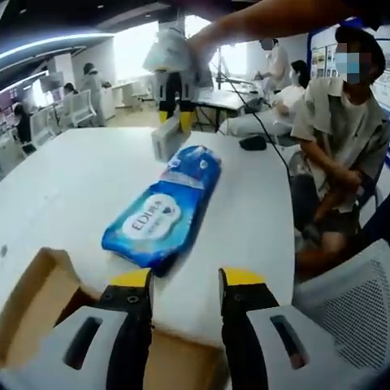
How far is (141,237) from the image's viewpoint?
0.786ft

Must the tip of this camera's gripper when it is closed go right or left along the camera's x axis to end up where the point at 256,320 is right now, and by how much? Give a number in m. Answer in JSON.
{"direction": "right", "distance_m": 0.033}

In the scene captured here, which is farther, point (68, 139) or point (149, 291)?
point (68, 139)

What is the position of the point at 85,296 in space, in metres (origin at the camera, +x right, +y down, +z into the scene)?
(-0.118, 0.112, 0.135)

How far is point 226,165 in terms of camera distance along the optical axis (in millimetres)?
446

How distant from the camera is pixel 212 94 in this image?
2.325ft

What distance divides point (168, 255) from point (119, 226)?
9.2 centimetres

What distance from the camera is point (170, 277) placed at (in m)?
0.23

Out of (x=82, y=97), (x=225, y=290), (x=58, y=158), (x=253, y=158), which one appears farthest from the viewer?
(x=82, y=97)

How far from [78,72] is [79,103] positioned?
8.606 feet

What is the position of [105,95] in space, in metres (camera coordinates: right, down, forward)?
(-2.012, -2.285, 3.055)

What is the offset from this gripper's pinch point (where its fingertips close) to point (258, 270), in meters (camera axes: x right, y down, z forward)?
(0.108, 0.068, 0.112)

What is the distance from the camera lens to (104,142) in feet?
1.93

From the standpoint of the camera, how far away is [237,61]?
3.12 metres

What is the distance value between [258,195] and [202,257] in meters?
0.19

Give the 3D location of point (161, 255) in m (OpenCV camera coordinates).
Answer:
(-0.044, 0.081, 0.217)

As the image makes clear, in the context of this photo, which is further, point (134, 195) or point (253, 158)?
point (253, 158)

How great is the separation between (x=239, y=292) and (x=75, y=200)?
0.42 metres

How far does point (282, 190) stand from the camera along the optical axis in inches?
14.66

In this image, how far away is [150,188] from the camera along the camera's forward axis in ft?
1.08

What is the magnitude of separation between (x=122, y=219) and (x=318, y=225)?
2.388 ft

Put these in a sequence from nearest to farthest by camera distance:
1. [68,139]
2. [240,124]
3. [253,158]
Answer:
1. [253,158]
2. [68,139]
3. [240,124]

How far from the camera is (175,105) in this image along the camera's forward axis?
324 mm

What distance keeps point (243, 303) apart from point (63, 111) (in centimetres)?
332.6

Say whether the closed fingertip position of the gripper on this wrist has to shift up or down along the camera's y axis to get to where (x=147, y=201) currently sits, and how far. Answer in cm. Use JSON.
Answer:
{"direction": "up", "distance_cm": 3.8}

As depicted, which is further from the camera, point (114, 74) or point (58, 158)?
point (114, 74)

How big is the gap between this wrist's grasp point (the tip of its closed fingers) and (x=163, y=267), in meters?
0.14
